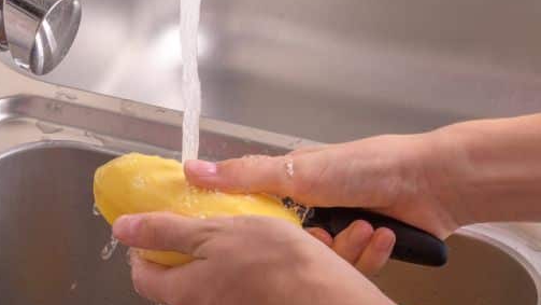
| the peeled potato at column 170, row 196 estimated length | 109 mm |
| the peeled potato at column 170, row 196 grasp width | 53 mm |
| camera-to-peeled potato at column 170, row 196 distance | 921 mm |
